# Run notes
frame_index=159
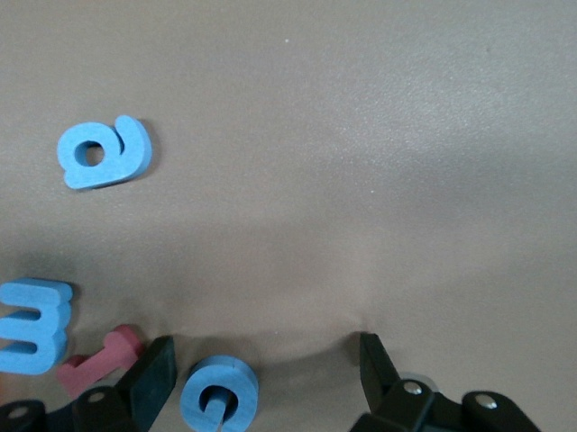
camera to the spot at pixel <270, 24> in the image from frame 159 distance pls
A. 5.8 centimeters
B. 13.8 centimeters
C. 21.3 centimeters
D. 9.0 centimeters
B
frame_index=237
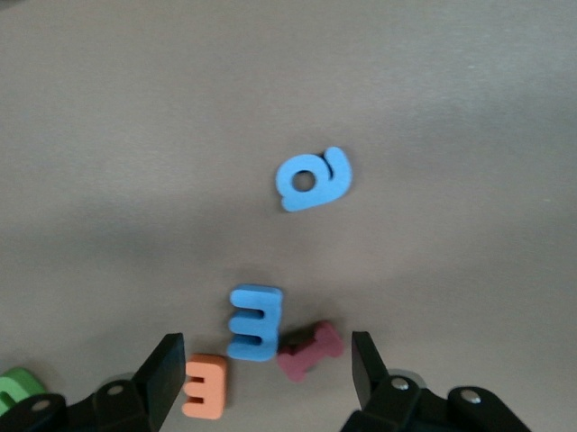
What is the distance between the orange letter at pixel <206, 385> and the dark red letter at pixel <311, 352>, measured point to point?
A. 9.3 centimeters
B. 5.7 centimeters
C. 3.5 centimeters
B
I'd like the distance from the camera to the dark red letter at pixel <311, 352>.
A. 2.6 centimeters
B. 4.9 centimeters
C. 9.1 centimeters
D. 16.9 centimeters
D
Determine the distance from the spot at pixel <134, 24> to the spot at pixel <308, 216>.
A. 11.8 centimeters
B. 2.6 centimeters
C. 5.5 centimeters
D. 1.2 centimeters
A
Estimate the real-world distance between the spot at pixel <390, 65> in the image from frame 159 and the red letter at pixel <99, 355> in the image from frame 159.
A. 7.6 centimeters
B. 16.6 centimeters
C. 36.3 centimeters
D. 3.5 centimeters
B
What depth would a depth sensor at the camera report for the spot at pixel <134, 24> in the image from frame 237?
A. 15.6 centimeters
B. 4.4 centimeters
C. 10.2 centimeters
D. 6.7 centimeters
A
